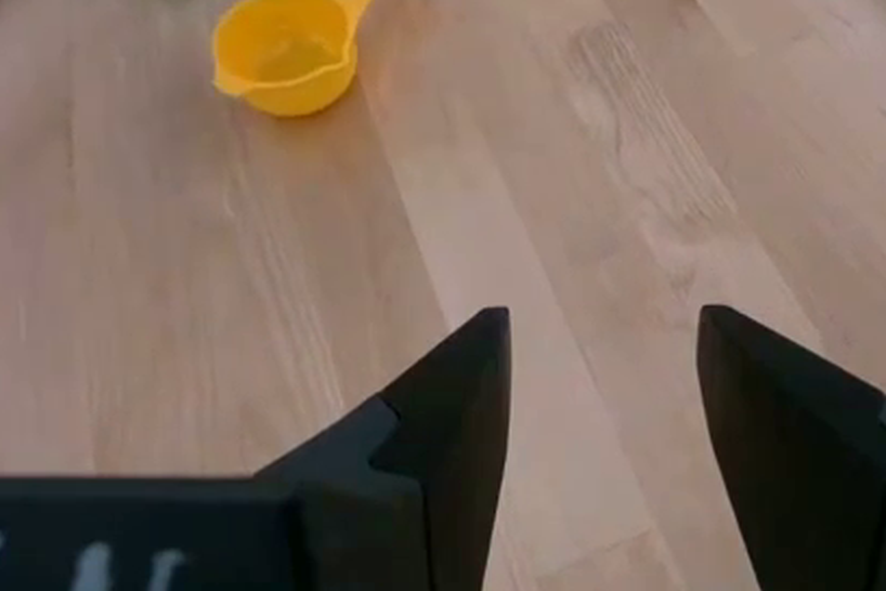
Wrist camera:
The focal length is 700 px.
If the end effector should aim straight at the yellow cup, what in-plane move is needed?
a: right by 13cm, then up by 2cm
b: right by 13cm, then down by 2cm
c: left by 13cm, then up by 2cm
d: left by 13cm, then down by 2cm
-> c
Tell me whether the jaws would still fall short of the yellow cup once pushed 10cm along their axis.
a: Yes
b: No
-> a
